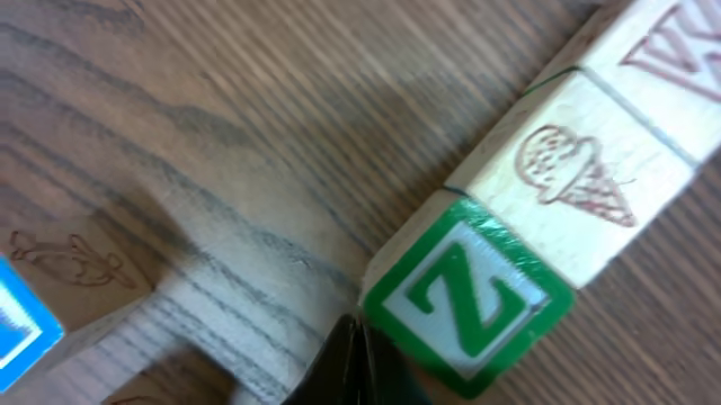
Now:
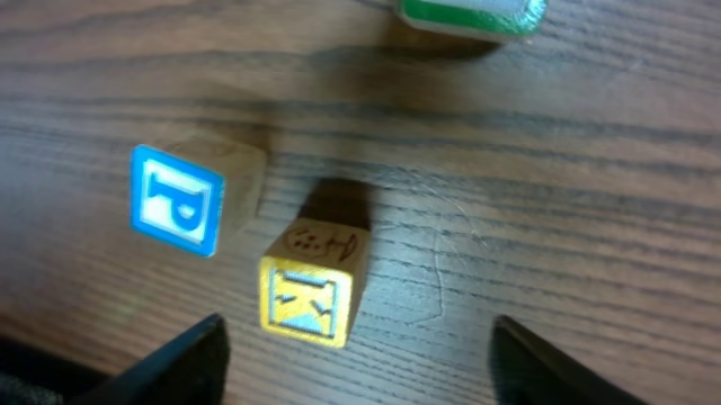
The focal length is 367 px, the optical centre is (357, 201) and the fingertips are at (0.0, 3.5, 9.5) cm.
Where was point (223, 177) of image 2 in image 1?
[62, 330]
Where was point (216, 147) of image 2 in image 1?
[91, 266]
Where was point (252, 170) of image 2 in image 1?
[117, 311]
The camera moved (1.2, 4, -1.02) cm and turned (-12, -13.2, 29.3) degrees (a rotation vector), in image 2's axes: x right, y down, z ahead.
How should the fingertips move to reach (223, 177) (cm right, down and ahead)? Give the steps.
In image 1: (62, 330)
Lens distortion: small
With the camera's turn undone = (62, 330) rotated by (12, 13.2, -29.3) degrees = (255, 325)
Parallax in y = 325 - 177 = 148 px
Pixels from centre = 325 - 201 = 124 px
Depth = (focal length * move down - pixels from centre * move ahead) / parallax = (367 * 4 - 124 * (-1.02)) / 148 = (1468 - (-126.48)) / 148 = 1594.48 / 148 = 10.8 cm
Right of the camera = (x - centre x) * depth / focal length = (223 - 357) * 10.8 / 367 = -3.9 cm
Down from the camera = (y - centre y) * depth / focal length = (177 - 201) * 10.8 / 367 = -0.7 cm
From the fingertips = (right, down, depth) - fingertips = (-3.9, -0.7, 10.8) - (0.0, 3.5, 9.5) = (-3.9, -4.2, 1.3) cm
Between the fingers? no
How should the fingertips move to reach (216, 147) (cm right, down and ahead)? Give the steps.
In image 1: (91, 266)
Lens distortion: small
With the camera's turn undone = (91, 266) rotated by (12, 13.2, -29.3) degrees = (244, 273)
Parallax in y = 273 - 147 = 126 px
Pixels from centre = 273 - 201 = 72 px
Depth = (focal length * move down - pixels from centre * move ahead) / parallax = (367 * 4 - 72 * (-1.02)) / 126 = (1468 - (-73.44)) / 126 = 1541.44 / 126 = 12.2 cm
Right of the camera = (x - centre x) * depth / focal length = (216 - 357) * 12.2 / 367 = -4.7 cm
Down from the camera = (y - centre y) * depth / focal length = (147 - 201) * 12.2 / 367 = -1.8 cm
From the fingertips = (right, down, depth) - fingertips = (-4.7, -1.8, 12.2) - (0.0, 3.5, 9.5) = (-4.7, -5.3, 2.7) cm
Between the fingers? no
